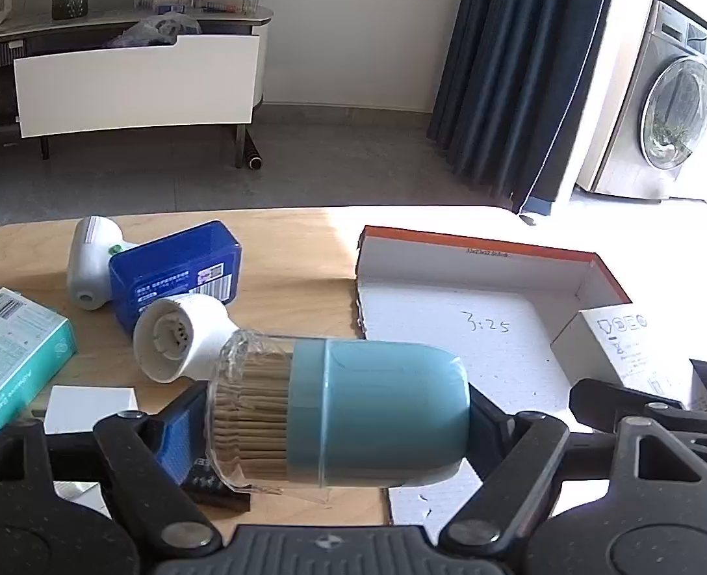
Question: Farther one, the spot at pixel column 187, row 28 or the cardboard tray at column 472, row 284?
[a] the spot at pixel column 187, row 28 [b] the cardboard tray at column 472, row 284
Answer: [a]

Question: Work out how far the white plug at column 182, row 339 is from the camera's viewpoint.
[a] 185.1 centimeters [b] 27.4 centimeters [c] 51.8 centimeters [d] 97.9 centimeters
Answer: [b]

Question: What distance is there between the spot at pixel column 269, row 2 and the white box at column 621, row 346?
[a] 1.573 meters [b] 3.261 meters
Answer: [a]

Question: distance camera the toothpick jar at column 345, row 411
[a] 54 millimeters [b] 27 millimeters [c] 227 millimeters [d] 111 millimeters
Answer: [d]

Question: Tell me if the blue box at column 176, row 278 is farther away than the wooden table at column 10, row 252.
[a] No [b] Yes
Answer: [a]

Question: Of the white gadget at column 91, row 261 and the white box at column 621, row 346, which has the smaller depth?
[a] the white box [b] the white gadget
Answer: [a]

